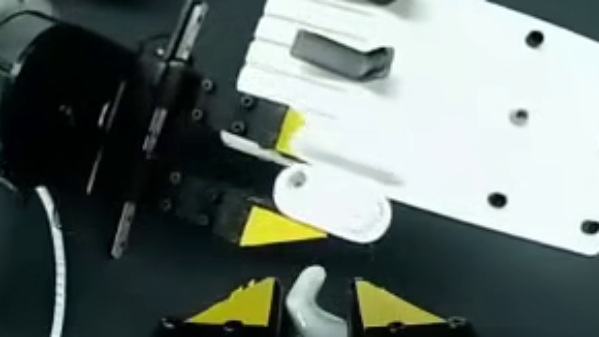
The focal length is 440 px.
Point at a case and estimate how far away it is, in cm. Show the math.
Position in the image: (343, 207)
Edge pixels: (276, 184), (388, 219)
Span in the image = √((388 - 276)² + (219 - 184)²) = 117 px
Physical span ≈ 4.9 cm
Distance = focal length · physical span / span in the image = 440 · 4.9 / 117 = 18.4 cm
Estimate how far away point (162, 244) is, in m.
0.314
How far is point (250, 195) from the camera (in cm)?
18.7
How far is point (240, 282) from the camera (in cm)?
30.2
